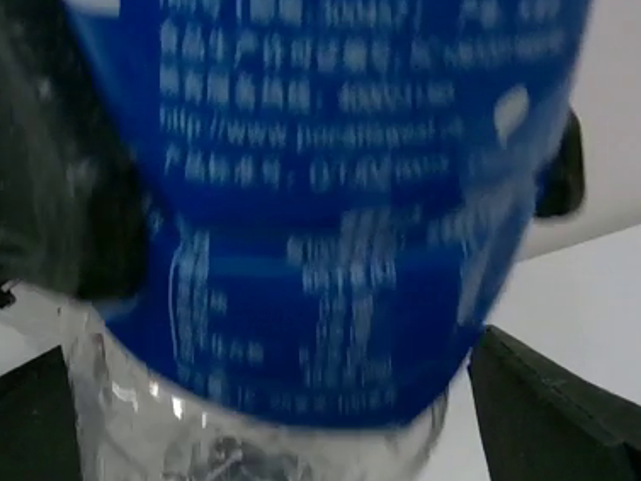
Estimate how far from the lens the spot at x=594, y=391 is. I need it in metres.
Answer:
0.103 metres
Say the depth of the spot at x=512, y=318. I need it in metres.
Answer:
0.713 metres
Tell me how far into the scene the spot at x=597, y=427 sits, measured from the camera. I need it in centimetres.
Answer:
8.7 centimetres
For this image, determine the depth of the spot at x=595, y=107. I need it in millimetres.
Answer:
708 millimetres
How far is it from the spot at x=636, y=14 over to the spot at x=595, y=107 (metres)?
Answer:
0.097 metres
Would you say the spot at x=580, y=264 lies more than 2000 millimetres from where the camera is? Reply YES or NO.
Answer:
NO
